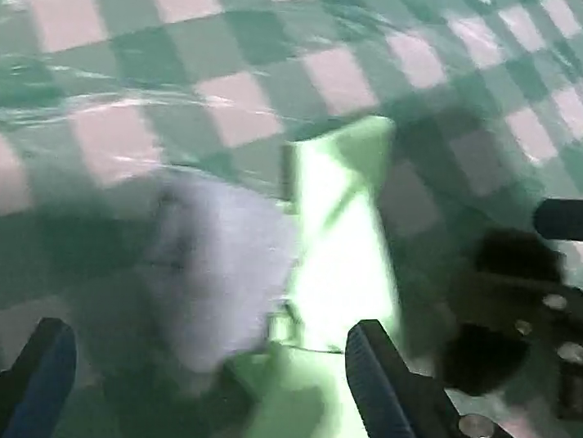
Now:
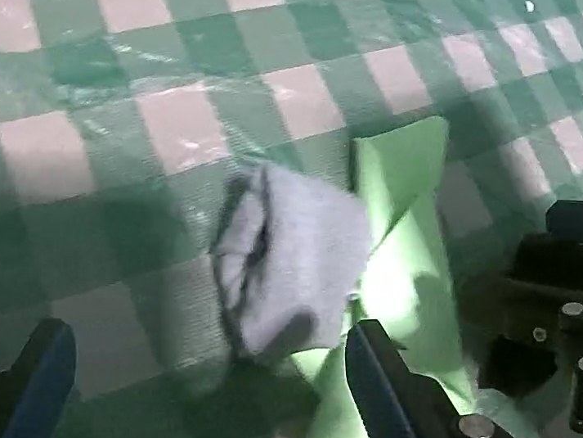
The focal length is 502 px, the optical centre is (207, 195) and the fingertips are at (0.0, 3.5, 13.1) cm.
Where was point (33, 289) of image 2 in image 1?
out of view
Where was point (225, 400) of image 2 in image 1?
[159, 406]
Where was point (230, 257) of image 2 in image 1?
[157, 266]
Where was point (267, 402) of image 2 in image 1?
[201, 407]
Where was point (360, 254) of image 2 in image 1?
[280, 260]
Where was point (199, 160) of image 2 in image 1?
[131, 172]
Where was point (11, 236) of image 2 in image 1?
out of view
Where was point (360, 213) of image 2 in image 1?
[282, 218]
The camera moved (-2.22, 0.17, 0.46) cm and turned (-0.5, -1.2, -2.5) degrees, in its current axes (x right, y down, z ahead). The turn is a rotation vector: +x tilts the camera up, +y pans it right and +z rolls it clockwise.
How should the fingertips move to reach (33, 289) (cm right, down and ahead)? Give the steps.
In image 1: out of view, so can't triangulate
Depth ≈ 15.7 cm
Right of the camera ≈ -5.8 cm
Down from the camera ≈ 3.1 cm
From the fingertips = (right, down, depth) - fingertips = (-5.8, 3.1, 15.7) - (0.0, 3.5, 13.1) = (-5.8, -0.4, 2.6) cm
If I closed now, would that point be between the fingertips? no
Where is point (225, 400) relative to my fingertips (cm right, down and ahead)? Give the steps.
In image 1: (159, 406)
Lens distortion: noticeable, but triangulation still works here
With the camera's turn undone = (159, 406) rotated by (0.5, 1.2, 2.5) degrees = (161, 398)
Parallax in x = 161 - 225 = -64 px
Pixels from centre = 161 - 207 = -46 px
Depth = (focal length · move right - pixels from centre · move ahead) / parallax = (502 · (-2.22) - (-46) · 0.46) / (-64) = (-1114.44 - (-21.16)) / (-64) = -1093.28 / (-64) = 17.1 cm
Right of the camera ≈ 0.6 cm
Down from the camera ≈ 7.4 cm
From the fingertips = (right, down, depth) - fingertips = (0.6, 7.4, 17.1) - (0.0, 3.5, 13.1) = (0.6, 3.9, 4.0) cm
If I closed now, would that point be between the fingertips? no
